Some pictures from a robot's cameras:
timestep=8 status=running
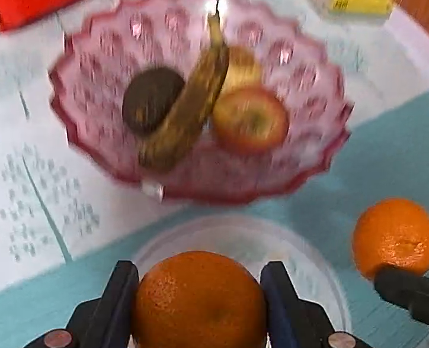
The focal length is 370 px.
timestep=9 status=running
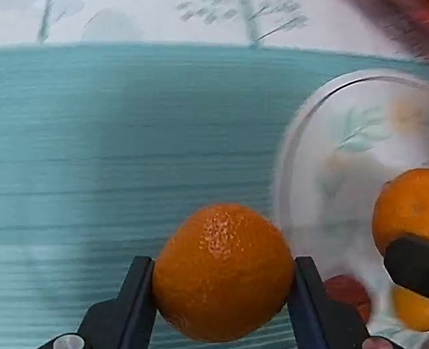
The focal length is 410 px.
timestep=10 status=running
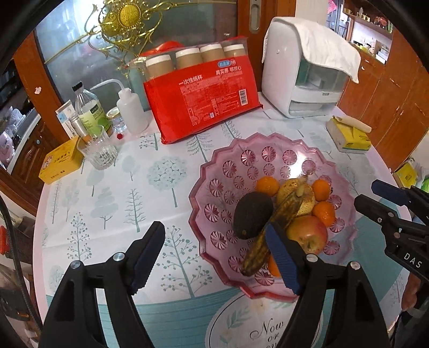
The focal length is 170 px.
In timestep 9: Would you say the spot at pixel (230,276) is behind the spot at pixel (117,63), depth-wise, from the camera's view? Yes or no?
no
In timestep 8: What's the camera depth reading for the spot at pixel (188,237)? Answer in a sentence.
The estimated depth of the spot at pixel (188,237) from the camera is 12.1 in.
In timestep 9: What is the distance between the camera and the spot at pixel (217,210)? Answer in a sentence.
The spot at pixel (217,210) sits 4.3 in from the camera.
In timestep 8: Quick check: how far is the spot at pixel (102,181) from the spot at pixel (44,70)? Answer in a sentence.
The real-world distance between the spot at pixel (102,181) and the spot at pixel (44,70) is approximately 6.7 in.
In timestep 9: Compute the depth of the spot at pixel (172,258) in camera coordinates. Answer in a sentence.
The camera is separated from the spot at pixel (172,258) by 4.1 in.
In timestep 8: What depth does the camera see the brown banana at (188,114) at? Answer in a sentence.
Seen from the camera, the brown banana at (188,114) lies at a depth of 11.9 in.
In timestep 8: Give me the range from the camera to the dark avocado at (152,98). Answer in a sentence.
In camera coordinates, the dark avocado at (152,98) has a depth of 12.1 in.
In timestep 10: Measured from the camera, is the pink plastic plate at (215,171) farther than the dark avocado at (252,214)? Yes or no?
yes
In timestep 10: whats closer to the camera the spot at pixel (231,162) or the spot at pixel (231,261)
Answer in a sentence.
Looking at the spot at pixel (231,162) and the spot at pixel (231,261), what sits nearer the lens is the spot at pixel (231,261).
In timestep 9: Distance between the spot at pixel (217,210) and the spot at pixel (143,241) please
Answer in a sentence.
The segment joining the spot at pixel (217,210) and the spot at pixel (143,241) has a length of 3.6 in.
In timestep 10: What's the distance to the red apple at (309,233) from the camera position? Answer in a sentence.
The distance from the camera to the red apple at (309,233) comes out to 7.4 in.
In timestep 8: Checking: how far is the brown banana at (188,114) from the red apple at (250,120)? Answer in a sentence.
The direct distance between the brown banana at (188,114) and the red apple at (250,120) works out to 2.1 in.
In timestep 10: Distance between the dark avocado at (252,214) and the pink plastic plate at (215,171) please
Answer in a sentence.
distance from the dark avocado at (252,214) to the pink plastic plate at (215,171) is roughly 3.6 in
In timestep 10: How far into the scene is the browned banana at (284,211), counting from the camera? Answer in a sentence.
The camera is separated from the browned banana at (284,211) by 8.1 in.
